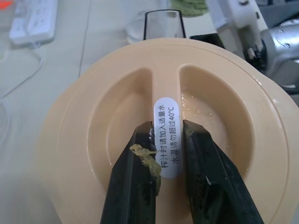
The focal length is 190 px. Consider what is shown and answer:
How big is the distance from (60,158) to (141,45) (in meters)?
0.09

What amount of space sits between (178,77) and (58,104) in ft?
0.25

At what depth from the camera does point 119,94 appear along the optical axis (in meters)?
0.12

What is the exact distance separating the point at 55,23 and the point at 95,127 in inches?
16.00

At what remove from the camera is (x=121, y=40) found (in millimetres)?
373

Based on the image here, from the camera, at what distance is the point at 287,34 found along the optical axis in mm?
184

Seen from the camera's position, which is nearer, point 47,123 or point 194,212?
point 194,212

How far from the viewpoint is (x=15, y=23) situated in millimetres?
379

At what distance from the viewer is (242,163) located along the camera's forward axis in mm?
95

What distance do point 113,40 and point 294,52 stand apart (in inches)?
11.99

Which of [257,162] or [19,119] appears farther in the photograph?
[19,119]

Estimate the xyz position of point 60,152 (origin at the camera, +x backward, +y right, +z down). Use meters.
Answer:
(-0.100, -0.048, 0.022)

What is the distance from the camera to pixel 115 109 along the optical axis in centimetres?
12.4

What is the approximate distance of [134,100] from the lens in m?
0.13

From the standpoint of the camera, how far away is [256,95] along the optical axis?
10.5 cm

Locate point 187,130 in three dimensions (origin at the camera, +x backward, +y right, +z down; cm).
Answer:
(-8.7, 1.8, 0.9)

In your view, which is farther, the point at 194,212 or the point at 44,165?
the point at 44,165

